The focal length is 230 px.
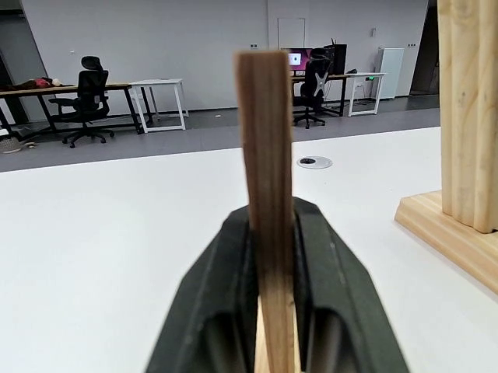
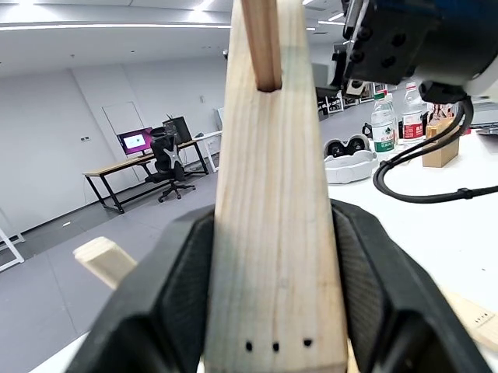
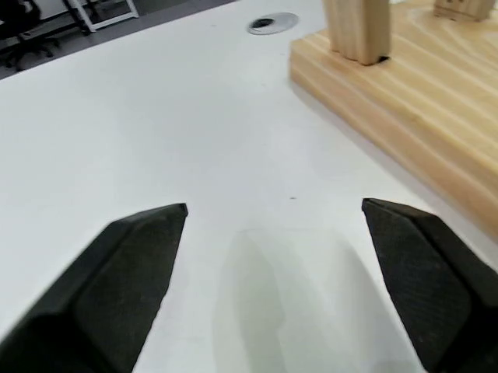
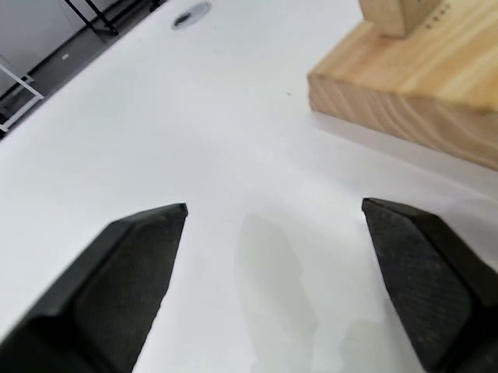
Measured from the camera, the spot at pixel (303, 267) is 4 inches away.
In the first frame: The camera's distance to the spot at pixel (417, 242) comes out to 7 inches.
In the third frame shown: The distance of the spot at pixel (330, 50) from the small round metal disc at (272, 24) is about 6 inches.
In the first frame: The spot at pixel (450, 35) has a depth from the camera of 5 inches.
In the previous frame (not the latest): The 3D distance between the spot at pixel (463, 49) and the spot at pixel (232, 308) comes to 9 inches.
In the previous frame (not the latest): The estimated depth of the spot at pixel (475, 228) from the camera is 4 inches.
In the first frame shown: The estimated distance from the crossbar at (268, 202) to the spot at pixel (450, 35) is 6 inches.
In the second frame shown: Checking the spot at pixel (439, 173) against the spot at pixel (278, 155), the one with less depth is the spot at pixel (278, 155).
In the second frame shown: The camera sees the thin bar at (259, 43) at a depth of 3 inches.
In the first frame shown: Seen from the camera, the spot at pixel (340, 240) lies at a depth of 3 inches.
